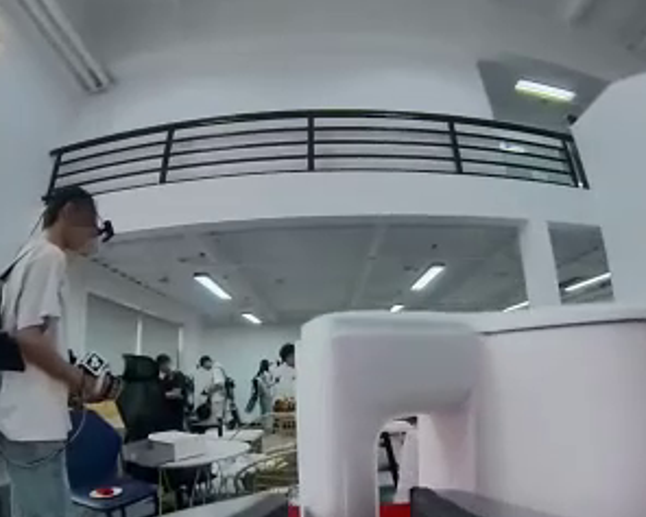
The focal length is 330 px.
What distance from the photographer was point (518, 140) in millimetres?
3392

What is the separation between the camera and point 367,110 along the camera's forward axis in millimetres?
3414

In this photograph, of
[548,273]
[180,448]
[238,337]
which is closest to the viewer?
[180,448]

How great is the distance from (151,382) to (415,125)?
3404mm

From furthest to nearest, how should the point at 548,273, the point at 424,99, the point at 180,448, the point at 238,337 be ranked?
1. the point at 238,337
2. the point at 424,99
3. the point at 548,273
4. the point at 180,448

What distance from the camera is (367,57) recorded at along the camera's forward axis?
3804 mm

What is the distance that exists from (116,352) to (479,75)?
6.233 m

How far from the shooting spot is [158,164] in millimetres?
3336

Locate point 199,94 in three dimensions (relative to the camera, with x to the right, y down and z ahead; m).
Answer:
(-1.379, -1.876, 3.643)

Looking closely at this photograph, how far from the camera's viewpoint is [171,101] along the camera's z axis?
3632 mm

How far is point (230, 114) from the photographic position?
352.6cm

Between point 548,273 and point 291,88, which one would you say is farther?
point 291,88

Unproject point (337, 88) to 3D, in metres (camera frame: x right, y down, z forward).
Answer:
(0.131, -1.899, 3.639)

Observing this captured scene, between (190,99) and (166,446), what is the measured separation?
3.679 meters

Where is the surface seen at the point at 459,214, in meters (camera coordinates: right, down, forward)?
(1.228, -0.434, 2.914)

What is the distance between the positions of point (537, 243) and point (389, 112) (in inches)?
78.23

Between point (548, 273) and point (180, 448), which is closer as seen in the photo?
point (180, 448)

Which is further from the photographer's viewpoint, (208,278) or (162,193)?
(208,278)

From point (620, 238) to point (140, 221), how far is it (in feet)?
15.067

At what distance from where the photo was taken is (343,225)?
10.371 ft

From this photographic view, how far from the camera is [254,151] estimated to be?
334.5 cm

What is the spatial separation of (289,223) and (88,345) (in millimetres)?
3265

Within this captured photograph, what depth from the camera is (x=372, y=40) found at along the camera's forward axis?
12.695 ft
